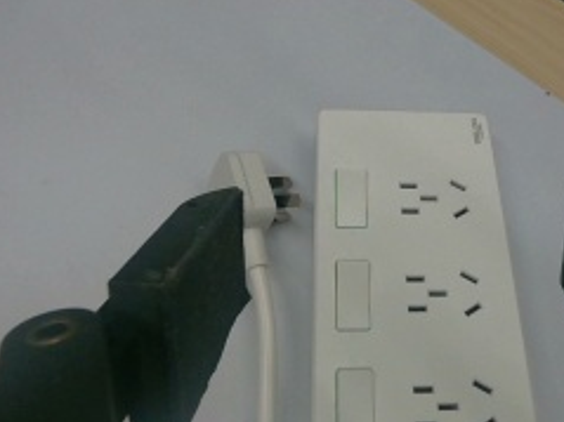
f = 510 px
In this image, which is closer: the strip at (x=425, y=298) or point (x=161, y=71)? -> The strip at (x=425, y=298) is closer.
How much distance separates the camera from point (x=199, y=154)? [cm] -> That's 27.1 cm.
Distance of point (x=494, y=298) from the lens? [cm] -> It's roughly 20.5 cm from the lens.
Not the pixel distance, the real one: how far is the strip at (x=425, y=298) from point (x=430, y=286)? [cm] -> Best guess: 0.6 cm.
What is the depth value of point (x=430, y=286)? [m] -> Roughly 0.209 m.
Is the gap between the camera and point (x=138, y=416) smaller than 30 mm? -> no
